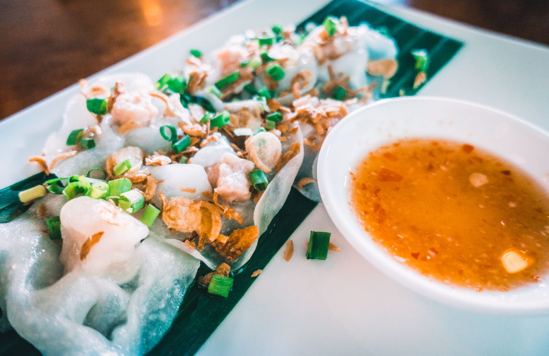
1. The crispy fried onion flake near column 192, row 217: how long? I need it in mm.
20 mm
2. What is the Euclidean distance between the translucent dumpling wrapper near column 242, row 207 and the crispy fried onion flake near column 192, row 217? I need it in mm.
17 mm
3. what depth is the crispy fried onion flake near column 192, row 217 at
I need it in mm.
105 mm
